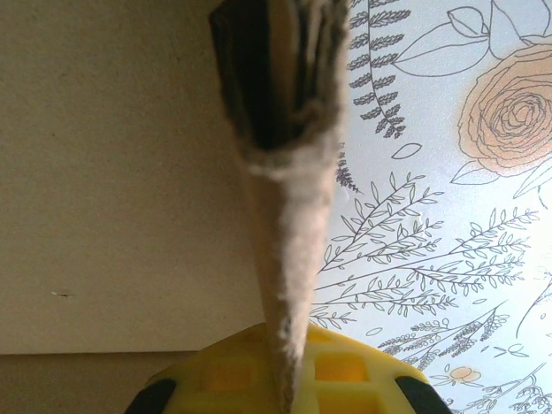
(1) Distance from camera: which is greater, the spot at pixel 448,83 or the spot at pixel 468,307?
Solution: The spot at pixel 468,307
(2) What is the distance between the camera and the spot at pixel 81,152? A rough figure will do.
Solution: 11 centimeters
(3) Quick one: depth of the spot at pixel 169,103? A rough figure will do.
Solution: 10 centimeters
